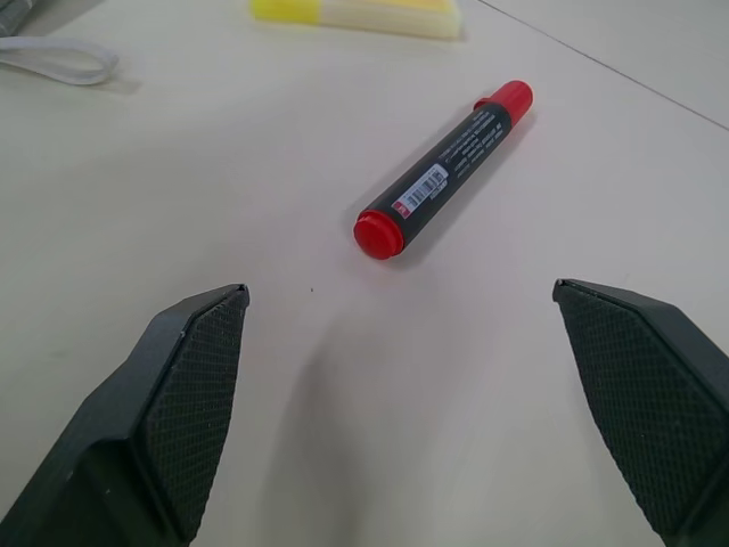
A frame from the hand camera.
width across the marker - 1.8 centimetres
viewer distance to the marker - 16.3 centimetres
